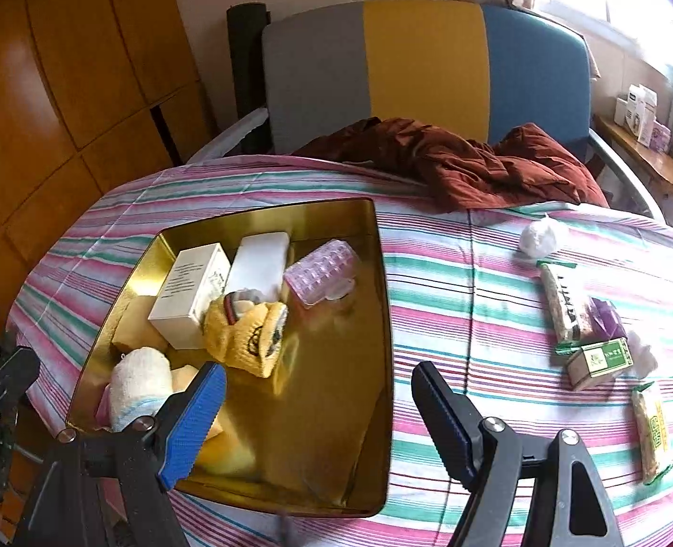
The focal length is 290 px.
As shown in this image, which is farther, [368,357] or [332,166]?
[332,166]

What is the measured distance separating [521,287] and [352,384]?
0.202m

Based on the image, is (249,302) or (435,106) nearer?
(249,302)

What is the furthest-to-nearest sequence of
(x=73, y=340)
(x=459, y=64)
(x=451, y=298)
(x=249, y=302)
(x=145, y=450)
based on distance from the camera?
(x=459, y=64) > (x=73, y=340) > (x=451, y=298) > (x=249, y=302) > (x=145, y=450)

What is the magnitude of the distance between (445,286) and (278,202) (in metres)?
0.264

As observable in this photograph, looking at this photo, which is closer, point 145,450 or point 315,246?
point 145,450

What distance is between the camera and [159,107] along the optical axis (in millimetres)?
933

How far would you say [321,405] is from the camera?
0.689 ft

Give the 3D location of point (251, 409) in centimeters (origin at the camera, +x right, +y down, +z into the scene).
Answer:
(-6.9, 11.1, 21.3)

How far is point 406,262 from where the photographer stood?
29.9 centimetres

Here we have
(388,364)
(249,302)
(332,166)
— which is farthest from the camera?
(332,166)

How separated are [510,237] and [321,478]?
32.7cm

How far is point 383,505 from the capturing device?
0.364ft

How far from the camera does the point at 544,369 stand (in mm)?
200

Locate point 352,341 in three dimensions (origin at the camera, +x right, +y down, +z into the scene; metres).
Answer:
(0.014, 0.058, 0.246)

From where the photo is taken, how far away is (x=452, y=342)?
0.231 meters

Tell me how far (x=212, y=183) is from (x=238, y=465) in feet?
1.602

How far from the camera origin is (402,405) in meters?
0.200

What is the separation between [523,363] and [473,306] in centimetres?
7.3

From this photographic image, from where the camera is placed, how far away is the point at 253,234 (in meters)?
0.336

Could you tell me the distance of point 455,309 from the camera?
0.831 feet

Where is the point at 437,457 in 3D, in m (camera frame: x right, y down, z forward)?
(0.074, 0.129, 0.168)

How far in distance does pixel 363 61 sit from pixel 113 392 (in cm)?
98.0
